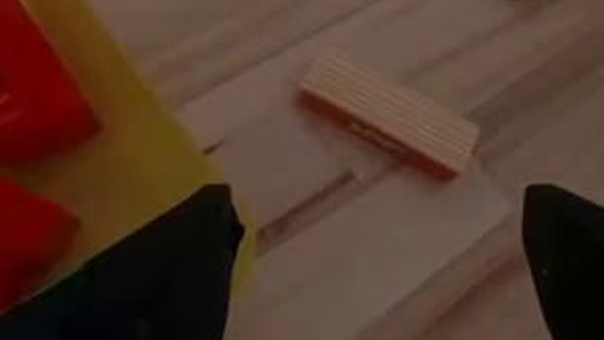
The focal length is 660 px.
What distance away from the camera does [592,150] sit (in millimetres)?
298

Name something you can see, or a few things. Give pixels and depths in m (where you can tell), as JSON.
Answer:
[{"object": "wooden bar", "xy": [386, 116], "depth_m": 0.270}, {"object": "yellow tray", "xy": [110, 67]}]

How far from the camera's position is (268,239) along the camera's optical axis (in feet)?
0.852

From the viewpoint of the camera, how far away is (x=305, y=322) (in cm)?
25.2

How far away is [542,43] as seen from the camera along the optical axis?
0.312 meters

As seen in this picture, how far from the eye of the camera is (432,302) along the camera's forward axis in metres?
0.263

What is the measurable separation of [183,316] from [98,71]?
186 mm

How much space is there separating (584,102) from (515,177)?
0.057 m

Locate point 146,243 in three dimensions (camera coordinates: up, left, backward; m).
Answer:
(-0.009, 0.019, -0.082)

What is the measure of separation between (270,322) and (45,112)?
0.111m

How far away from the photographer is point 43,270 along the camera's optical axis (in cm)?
23.0

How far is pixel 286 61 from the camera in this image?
11.23 inches

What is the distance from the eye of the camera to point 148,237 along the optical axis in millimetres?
84

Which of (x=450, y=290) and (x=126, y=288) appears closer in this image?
(x=126, y=288)

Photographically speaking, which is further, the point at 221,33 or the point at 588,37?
the point at 588,37

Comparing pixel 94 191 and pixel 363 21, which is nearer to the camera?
pixel 94 191

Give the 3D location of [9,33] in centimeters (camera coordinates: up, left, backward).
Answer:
(4.9, 10.4, -23.3)
